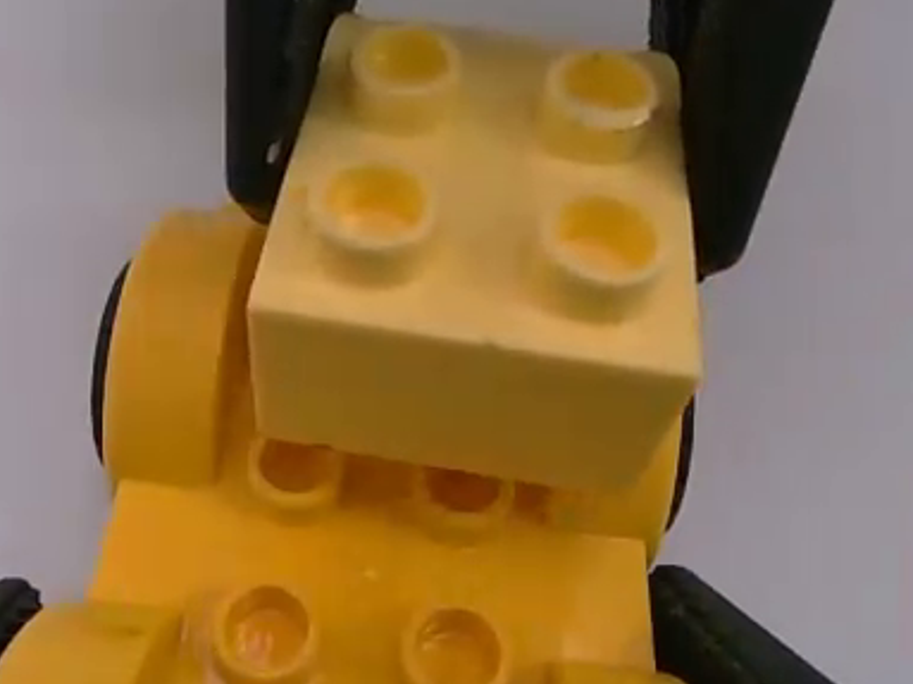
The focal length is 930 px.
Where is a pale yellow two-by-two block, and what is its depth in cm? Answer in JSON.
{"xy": [480, 172], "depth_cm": 7.6}
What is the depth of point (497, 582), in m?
0.08
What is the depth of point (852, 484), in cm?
11.1
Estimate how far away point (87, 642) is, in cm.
7.2
